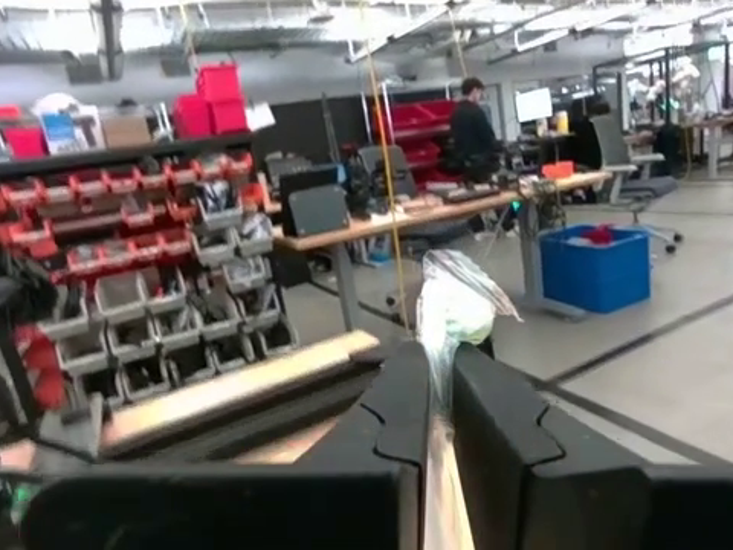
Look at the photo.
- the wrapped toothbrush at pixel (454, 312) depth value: 0.1 meters
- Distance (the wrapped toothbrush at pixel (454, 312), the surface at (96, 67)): 5.0 meters
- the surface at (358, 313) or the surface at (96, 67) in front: the surface at (358, 313)
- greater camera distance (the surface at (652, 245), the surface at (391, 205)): the surface at (652, 245)
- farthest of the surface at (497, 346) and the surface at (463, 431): the surface at (497, 346)
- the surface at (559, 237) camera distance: 2.9 meters
